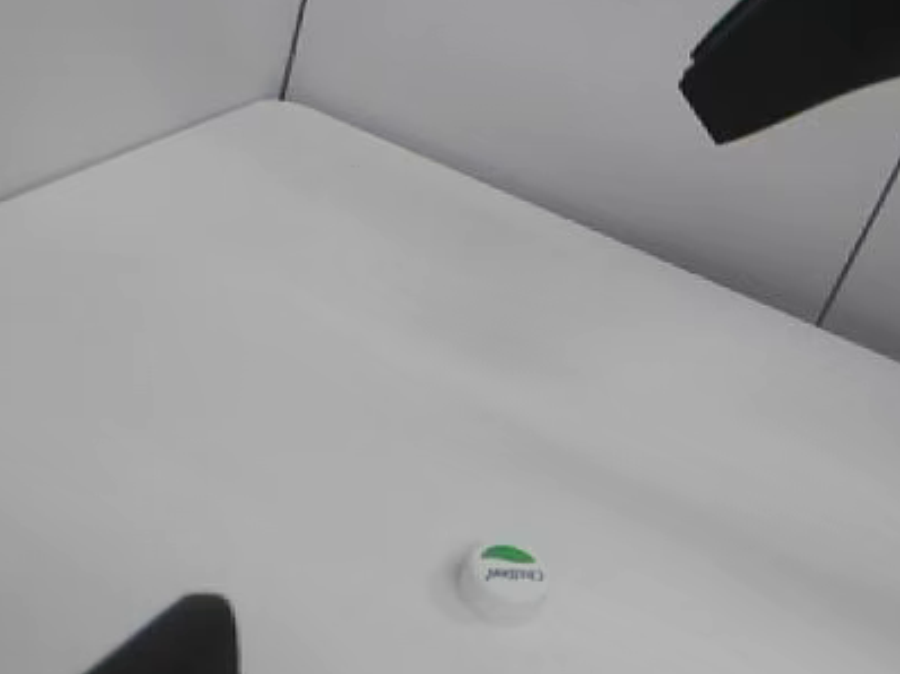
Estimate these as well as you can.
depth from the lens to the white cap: 396 millimeters
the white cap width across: 31 millimeters
